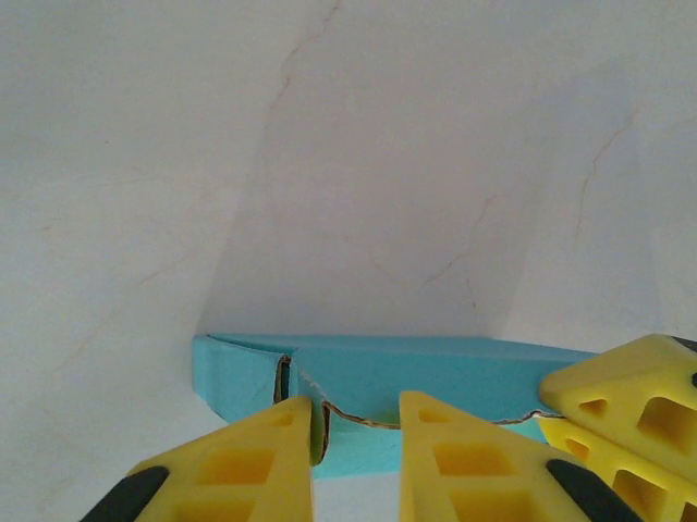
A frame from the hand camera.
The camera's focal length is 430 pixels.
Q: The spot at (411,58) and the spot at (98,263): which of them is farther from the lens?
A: the spot at (411,58)
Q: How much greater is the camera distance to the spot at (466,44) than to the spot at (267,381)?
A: 0.186 m
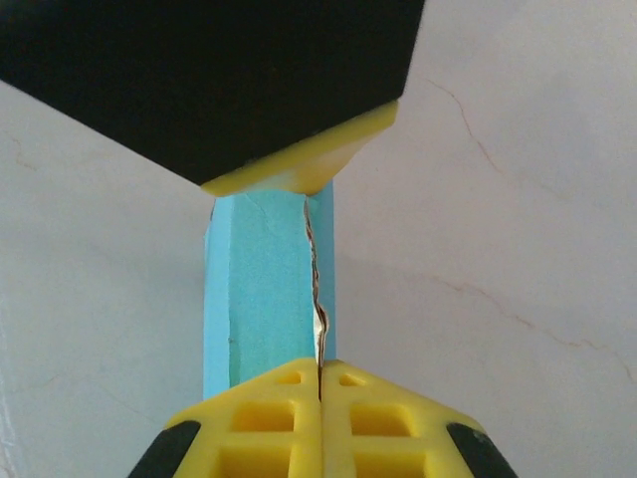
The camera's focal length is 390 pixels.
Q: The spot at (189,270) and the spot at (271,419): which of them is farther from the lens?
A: the spot at (189,270)
